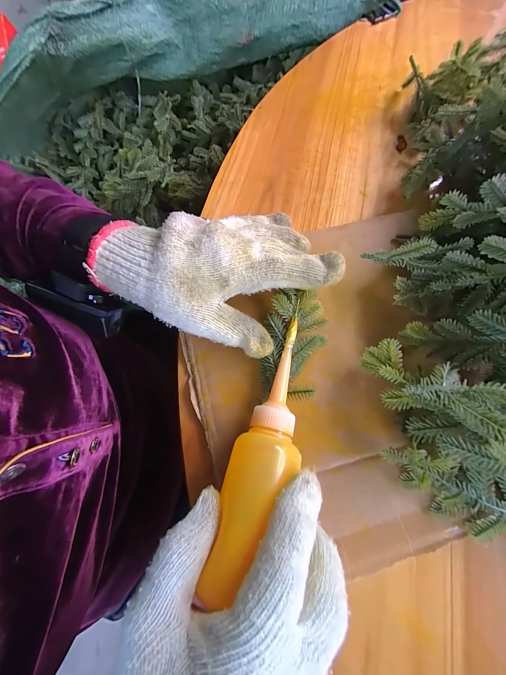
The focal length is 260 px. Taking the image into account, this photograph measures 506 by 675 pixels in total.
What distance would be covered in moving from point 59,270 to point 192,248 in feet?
0.355

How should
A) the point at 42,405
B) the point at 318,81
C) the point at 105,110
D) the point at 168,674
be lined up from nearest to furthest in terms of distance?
the point at 168,674, the point at 42,405, the point at 318,81, the point at 105,110

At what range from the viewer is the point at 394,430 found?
200 millimetres

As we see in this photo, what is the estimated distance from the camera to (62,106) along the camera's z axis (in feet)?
1.597

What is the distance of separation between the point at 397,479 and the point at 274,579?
131 millimetres

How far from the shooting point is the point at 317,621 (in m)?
0.110

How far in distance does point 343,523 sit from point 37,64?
705mm

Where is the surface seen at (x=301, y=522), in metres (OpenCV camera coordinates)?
(0.023, 0.087, 0.122)

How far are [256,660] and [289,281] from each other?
184 millimetres

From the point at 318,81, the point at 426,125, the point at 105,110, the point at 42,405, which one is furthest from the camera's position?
the point at 105,110

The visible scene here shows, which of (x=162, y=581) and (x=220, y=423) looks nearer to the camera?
(x=162, y=581)

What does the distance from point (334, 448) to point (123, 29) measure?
64.5 cm

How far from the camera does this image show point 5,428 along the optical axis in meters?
0.147

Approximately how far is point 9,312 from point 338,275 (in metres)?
0.235

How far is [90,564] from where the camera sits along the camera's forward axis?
20.0 cm

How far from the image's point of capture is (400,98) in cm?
33.5

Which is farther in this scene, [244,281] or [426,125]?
[426,125]

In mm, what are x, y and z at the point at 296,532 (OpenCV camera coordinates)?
(20, 89, 118)

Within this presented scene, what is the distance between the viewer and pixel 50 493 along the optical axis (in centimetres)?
15.9

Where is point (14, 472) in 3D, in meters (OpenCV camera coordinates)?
(-0.131, 0.074, 0.142)

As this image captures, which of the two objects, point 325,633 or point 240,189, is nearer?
point 325,633

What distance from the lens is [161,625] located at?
4.31 inches

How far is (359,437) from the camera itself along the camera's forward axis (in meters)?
0.199
